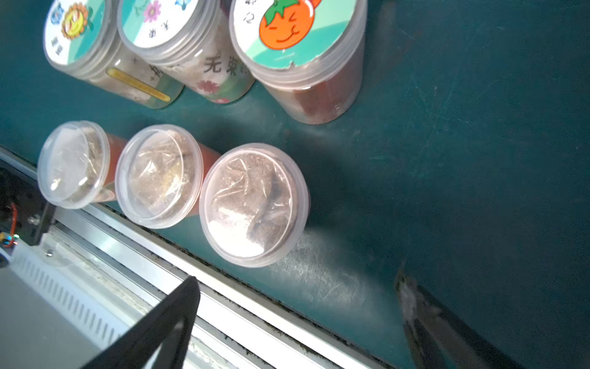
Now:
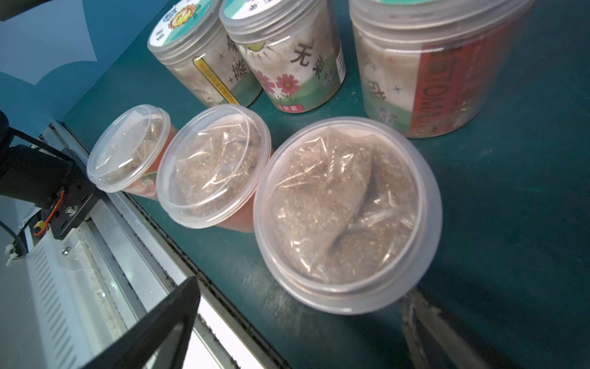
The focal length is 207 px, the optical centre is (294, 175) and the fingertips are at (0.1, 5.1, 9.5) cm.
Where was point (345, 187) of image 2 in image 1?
[255, 197]
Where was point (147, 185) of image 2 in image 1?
[106, 194]
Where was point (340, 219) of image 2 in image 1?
[253, 219]
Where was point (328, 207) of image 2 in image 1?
[245, 210]
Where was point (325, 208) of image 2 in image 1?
[243, 210]
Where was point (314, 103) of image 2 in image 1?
[238, 94]
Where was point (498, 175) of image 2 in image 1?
[362, 150]
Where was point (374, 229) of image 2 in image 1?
[273, 219]
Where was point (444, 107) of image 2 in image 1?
[324, 110]
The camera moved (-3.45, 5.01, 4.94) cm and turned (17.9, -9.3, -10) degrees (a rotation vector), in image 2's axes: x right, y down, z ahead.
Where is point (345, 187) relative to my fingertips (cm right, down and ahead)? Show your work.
In image 1: (255, 197)
Lens distortion: small
With the camera's turn undone = (255, 197) rotated by (-17.9, 9.3, 10) degrees = (278, 261)
Shift in y = 261 - 187 = 74 px
Pixels from centre = 261 - 175 = 86 px
Depth = (focal length * move down - pixels from centre * move ahead) / shift = (207 * 5.01 - 86 * 4.94) / 74 = (1037.07 - 424.84) / 74 = 612.23 / 74 = 8.3 cm
Right of the camera = (x - centre x) * depth / focal length = (345 - 294) * 8.3 / 207 = 2.0 cm
Down from the camera = (y - centre y) * depth / focal length = (187 - 175) * 8.3 / 207 = 0.5 cm
From the fingertips = (right, down, depth) - fingertips = (2.0, 0.5, 8.3) - (0.1, 5.1, 9.5) = (1.9, -4.6, -1.2) cm
Between the fingers? no
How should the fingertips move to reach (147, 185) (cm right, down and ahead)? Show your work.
In image 1: (106, 194)
Lens distortion: small
With the camera's turn undone = (106, 194) rotated by (-17.9, 9.3, 10) degrees = (147, 227)
Shift in y = 227 - 185 = 42 px
Pixels from centre = 227 - 175 = 52 px
Depth = (focal length * move down - pixels from centre * move ahead) / shift = (207 * 5.01 - 52 * 4.94) / 42 = (1037.07 - 256.88) / 42 = 780.19 / 42 = 18.6 cm
Right of the camera = (x - centre x) * depth / focal length = (147 - 294) * 18.6 / 207 = -13.2 cm
Down from the camera = (y - centre y) * depth / focal length = (185 - 175) * 18.6 / 207 = 0.9 cm
From the fingertips = (right, down, depth) - fingertips = (-13.2, 0.9, 18.6) - (0.1, 5.1, 9.5) = (-13.3, -4.2, 9.1) cm
Between the fingers? no
